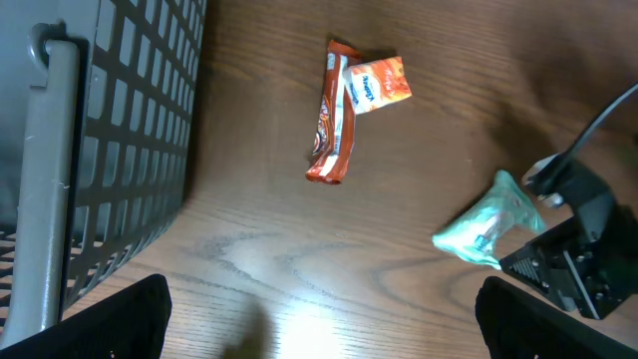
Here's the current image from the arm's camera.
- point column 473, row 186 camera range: 421 millimeters.
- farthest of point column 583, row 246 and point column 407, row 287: Point column 407, row 287.
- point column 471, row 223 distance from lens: 394 millimeters.
